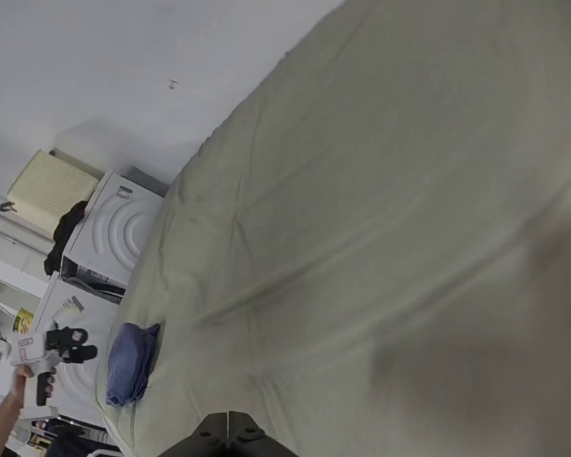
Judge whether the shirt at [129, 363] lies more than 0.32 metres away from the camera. yes
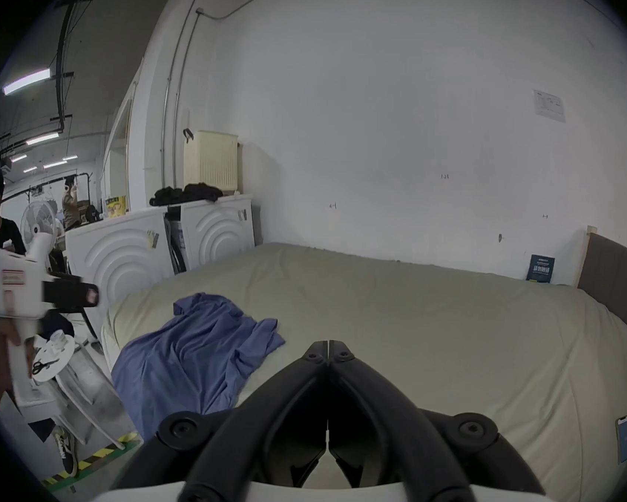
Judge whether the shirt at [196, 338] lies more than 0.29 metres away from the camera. yes
